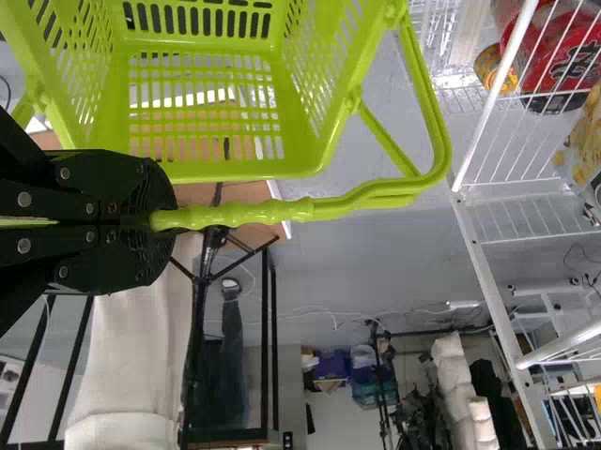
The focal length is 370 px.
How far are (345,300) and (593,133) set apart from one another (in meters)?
2.221

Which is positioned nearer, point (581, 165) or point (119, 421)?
point (581, 165)

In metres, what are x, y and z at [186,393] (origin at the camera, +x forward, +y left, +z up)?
(1.142, 0.353, -0.537)

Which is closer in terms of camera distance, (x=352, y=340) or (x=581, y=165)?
(x=581, y=165)

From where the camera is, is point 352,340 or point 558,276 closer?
point 558,276

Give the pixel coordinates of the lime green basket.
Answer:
(224, 172)

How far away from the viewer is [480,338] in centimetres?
317.1

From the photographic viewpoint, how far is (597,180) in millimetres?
453

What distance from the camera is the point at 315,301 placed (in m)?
2.563

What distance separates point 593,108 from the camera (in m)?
0.434

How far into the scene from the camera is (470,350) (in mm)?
3153

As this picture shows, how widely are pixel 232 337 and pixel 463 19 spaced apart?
2865 millimetres

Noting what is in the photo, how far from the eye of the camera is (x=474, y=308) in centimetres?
277.4

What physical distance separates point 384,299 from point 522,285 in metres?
0.909

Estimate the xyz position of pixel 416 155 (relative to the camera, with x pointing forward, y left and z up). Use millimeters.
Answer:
(1411, -447, 254)

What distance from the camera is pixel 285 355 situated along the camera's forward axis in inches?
135.54

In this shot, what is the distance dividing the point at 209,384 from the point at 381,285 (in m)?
1.630

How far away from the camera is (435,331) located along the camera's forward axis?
315.1 centimetres
